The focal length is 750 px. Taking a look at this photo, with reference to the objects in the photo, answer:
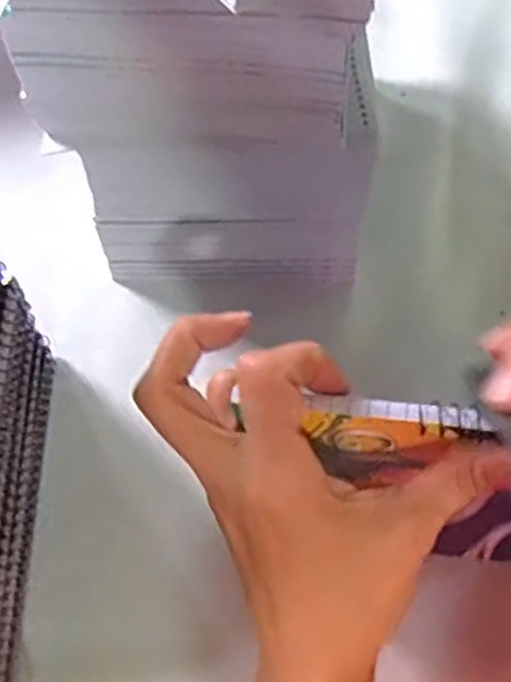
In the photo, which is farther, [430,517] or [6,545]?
[6,545]

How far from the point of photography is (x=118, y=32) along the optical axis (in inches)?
12.38

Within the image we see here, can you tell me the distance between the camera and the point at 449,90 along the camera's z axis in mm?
522

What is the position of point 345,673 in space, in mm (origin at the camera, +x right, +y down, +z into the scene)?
(30, 108, 249)

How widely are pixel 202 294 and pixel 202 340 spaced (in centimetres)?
19.1

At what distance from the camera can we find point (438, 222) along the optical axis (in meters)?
0.50

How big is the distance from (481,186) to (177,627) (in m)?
0.33

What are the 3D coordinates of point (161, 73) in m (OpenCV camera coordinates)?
(-0.041, -0.118, 0.331)

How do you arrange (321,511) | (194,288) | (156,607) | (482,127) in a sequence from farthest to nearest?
(482,127) > (194,288) > (156,607) > (321,511)

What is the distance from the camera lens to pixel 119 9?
12.00 inches

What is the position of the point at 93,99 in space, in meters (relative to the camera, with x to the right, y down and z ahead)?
(-0.073, -0.111, 0.347)

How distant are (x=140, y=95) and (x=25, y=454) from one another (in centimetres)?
18.0

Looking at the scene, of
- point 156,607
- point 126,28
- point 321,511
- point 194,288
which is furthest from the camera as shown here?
point 194,288

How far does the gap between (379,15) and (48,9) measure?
34.2 cm

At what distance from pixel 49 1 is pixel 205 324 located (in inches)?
6.01

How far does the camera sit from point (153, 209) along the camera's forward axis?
1.335 ft

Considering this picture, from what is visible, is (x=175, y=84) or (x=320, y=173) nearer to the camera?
(x=175, y=84)

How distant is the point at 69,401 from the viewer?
417 mm

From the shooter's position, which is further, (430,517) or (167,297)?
(167,297)

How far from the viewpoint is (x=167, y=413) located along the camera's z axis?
25.3cm

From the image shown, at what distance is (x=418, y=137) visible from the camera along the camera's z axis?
51.3cm

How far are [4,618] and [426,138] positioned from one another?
0.39 m

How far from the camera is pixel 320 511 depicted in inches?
9.51
